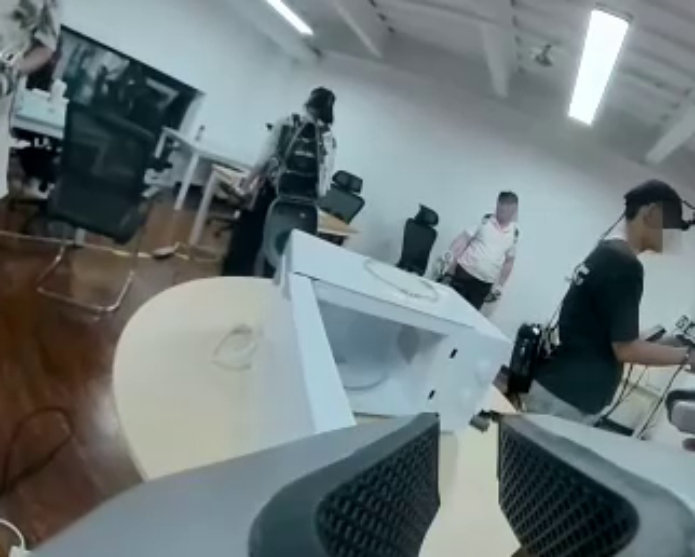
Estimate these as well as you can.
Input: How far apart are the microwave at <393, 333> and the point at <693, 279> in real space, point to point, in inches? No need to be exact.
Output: 131 in
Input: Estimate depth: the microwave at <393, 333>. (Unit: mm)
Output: 827 mm
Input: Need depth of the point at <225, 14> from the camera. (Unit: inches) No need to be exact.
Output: 135 in
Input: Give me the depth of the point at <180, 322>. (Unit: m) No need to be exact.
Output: 0.71 m
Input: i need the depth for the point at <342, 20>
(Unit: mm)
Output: 3516 mm
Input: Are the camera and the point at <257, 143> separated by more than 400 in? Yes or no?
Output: no
